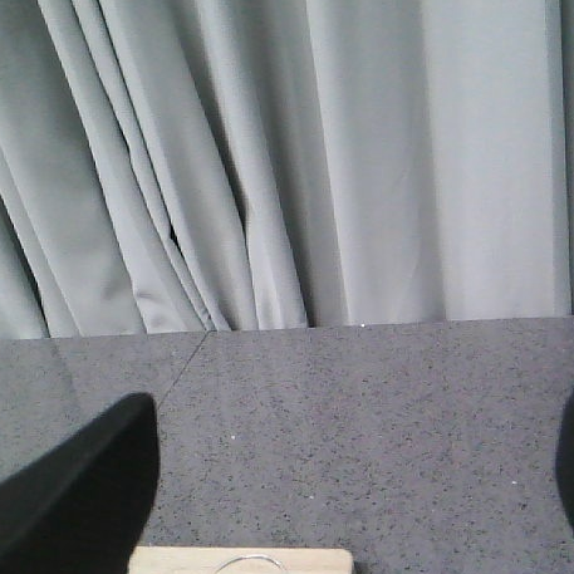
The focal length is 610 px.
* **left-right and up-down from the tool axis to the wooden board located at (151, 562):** 14 cm left, 26 cm down.
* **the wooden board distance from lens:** 41 cm.
